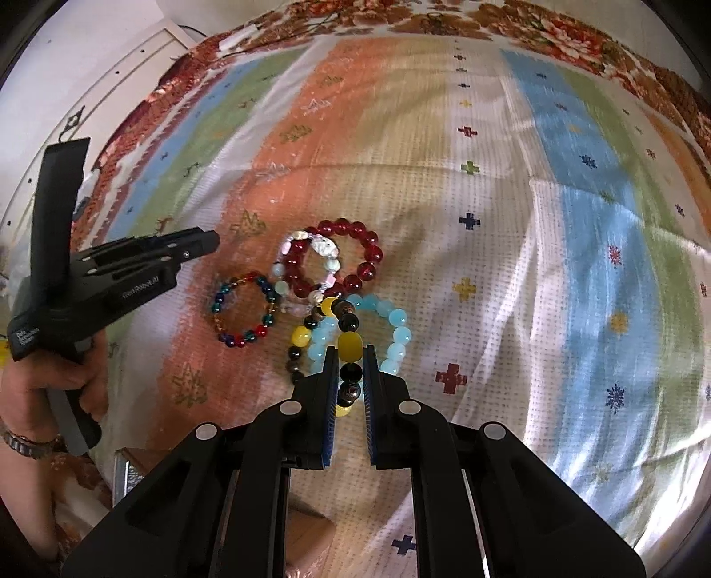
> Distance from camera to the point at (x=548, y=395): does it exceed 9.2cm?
yep
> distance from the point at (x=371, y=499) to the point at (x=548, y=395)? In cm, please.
13.1cm
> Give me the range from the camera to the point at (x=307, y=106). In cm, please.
29.7cm
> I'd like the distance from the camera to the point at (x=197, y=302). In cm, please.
21.5cm
